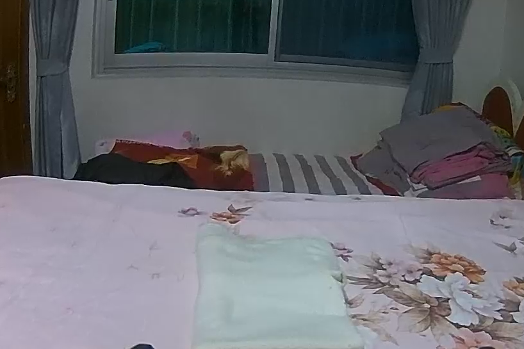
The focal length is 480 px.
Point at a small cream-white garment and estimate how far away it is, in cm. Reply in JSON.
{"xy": [270, 298], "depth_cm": 45.1}
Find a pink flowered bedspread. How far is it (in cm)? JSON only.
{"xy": [31, 277], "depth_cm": 54.5}
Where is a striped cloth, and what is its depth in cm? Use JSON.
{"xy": [277, 173], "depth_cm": 193.8}
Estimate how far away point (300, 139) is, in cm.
225.4
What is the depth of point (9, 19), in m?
1.695
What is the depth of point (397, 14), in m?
2.141
